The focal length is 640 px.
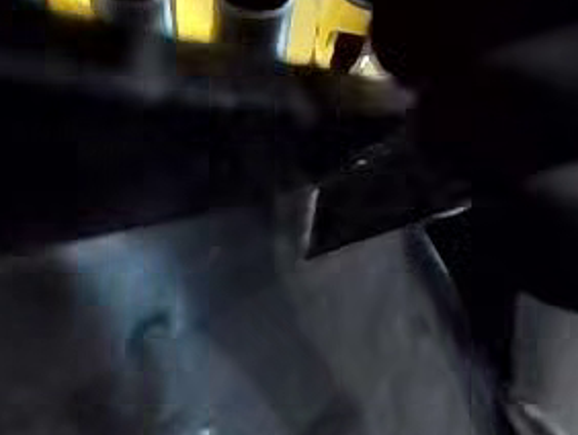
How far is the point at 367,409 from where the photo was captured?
11.1cm

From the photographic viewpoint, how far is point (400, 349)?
125 millimetres

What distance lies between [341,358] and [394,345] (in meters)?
0.017

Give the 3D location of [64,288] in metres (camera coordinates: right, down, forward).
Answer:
(-0.029, 0.009, 0.081)

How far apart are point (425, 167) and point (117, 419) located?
5.2 cm

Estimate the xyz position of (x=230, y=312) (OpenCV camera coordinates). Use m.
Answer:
(-0.009, 0.015, 0.098)

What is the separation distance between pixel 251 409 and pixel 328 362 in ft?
0.067

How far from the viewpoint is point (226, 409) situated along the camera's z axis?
0.090 meters

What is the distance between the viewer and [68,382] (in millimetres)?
77

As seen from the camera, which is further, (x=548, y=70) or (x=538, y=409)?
(x=538, y=409)

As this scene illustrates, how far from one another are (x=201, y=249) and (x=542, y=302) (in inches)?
1.90

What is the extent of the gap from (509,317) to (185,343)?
43mm

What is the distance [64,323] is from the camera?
7.9 cm

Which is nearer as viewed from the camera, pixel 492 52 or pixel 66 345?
pixel 492 52

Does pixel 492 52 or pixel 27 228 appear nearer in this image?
pixel 492 52

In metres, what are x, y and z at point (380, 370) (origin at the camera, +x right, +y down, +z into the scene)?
(0.017, 0.028, 0.118)

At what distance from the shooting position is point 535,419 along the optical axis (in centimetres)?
8.5

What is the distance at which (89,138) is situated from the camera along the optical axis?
0.290 feet

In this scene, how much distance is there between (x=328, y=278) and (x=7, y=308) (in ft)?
0.195

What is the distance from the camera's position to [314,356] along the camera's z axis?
10.7 cm

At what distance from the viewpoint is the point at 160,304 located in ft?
0.295
